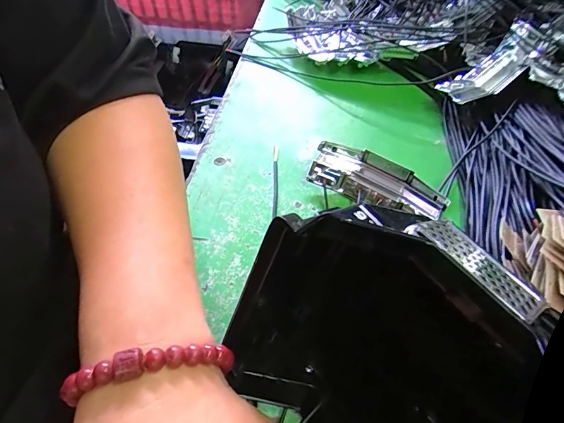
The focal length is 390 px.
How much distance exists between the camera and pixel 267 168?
31.7 cm

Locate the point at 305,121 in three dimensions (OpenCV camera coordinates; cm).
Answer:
(2.1, -8.1, 35.4)

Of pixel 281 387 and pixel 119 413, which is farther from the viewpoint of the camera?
pixel 281 387

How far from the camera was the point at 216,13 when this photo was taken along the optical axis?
89.3 centimetres

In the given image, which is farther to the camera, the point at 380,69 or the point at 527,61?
the point at 380,69

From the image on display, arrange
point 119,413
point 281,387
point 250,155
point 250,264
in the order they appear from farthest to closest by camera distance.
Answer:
point 250,155 > point 250,264 > point 281,387 > point 119,413

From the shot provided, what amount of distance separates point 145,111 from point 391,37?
27.0 cm

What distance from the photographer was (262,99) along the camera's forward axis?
38.5 centimetres

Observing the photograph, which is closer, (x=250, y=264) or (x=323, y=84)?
(x=250, y=264)

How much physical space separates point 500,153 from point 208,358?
259 mm

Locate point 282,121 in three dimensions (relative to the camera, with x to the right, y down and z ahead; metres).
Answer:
(0.001, -0.082, 0.359)

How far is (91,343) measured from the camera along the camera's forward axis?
153 mm

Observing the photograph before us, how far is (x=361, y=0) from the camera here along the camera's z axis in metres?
0.444

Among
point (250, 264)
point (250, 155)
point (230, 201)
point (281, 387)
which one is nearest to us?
point (281, 387)

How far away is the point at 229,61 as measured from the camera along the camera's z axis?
0.894 meters

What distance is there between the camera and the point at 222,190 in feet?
0.995

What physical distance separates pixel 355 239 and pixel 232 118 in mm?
261

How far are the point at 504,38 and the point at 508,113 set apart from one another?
0.073 meters

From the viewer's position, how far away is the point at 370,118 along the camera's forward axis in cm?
36.1

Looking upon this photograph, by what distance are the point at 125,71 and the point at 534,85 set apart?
1.043 ft

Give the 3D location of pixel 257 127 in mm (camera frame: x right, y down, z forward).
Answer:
(-22, -76, 354)

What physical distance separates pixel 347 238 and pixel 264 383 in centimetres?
10.5

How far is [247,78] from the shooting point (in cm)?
40.6
